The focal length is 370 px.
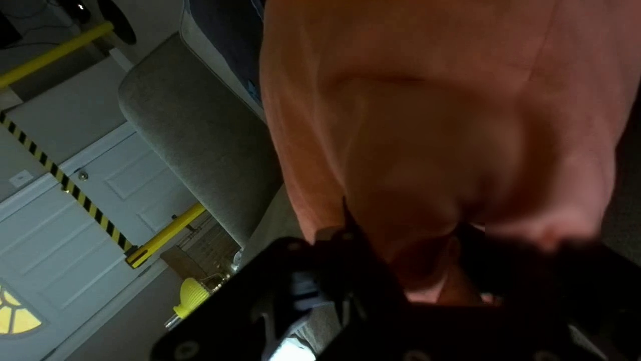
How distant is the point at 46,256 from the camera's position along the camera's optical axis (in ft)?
9.110

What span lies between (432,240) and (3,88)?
10.124ft

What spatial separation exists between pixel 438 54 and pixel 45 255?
345.2cm

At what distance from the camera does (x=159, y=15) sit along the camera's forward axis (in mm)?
2176

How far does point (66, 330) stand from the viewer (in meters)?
2.777

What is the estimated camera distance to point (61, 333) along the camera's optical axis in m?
2.756

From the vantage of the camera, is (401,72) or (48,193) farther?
(48,193)

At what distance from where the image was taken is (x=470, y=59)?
12.2 centimetres

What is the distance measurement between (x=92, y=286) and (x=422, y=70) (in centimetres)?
344.6

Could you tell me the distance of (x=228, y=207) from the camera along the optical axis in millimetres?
1161

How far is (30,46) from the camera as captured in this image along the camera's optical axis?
115.99 inches

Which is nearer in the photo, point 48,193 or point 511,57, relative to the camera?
point 511,57

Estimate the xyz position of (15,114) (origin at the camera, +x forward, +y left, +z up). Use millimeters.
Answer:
(2752, 2304, 503)

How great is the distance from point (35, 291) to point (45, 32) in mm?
2072

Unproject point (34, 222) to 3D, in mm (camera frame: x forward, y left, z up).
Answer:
(2762, 2169, -309)

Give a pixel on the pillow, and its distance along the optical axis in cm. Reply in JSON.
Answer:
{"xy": [426, 125], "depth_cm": 12.7}

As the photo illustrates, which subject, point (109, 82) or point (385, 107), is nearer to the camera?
point (385, 107)

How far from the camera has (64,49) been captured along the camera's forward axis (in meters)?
2.518
